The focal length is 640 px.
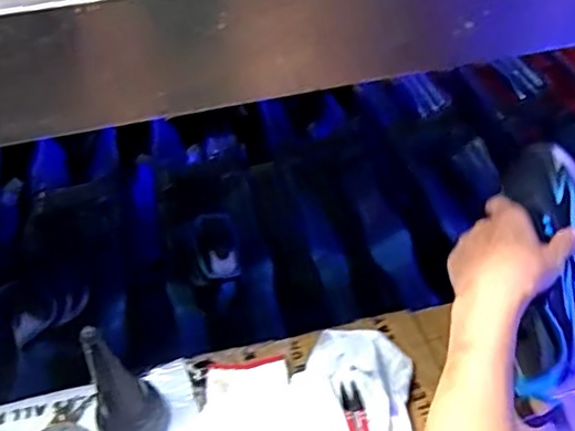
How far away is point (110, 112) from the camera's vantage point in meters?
0.46

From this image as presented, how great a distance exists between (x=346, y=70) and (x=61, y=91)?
0.20m

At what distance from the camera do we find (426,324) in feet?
2.35

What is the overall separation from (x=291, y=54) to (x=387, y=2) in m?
0.08

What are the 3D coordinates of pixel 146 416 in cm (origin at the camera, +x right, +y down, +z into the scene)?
(-13.7, 19.6, 63.1)

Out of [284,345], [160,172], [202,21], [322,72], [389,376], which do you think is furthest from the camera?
[160,172]

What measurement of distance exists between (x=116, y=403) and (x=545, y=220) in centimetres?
42.6

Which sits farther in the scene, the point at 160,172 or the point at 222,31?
the point at 160,172

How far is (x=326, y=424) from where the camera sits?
62.7cm

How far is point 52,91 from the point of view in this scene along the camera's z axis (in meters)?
0.45

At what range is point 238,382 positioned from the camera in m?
0.67

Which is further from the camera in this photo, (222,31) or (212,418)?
(212,418)

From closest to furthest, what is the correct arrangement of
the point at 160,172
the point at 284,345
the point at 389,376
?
1. the point at 389,376
2. the point at 284,345
3. the point at 160,172

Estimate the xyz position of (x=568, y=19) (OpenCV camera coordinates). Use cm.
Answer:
(22.2, -15.5, 49.9)

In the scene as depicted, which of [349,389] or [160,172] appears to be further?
[160,172]

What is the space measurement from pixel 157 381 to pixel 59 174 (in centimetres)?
55.1

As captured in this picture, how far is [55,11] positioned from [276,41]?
14.7cm

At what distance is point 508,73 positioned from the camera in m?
1.17

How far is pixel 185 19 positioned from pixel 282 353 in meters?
0.39

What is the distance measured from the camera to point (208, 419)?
2.115ft

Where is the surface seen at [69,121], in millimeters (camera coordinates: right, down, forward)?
(-153, -66, 459)

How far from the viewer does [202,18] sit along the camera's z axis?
1.427ft

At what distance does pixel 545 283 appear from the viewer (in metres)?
0.52
